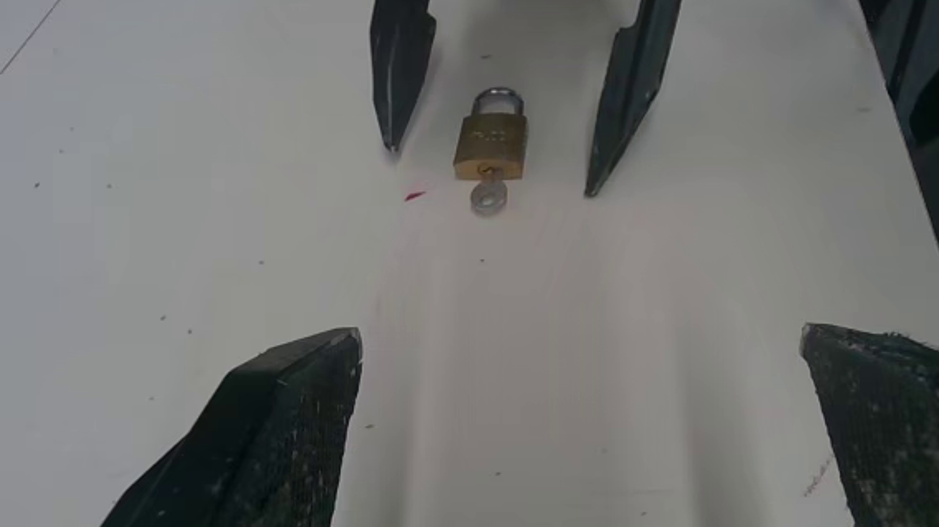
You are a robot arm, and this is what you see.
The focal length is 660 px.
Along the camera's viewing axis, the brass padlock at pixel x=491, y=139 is 0.218 m out.
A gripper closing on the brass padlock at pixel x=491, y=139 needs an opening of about 0.022 m.
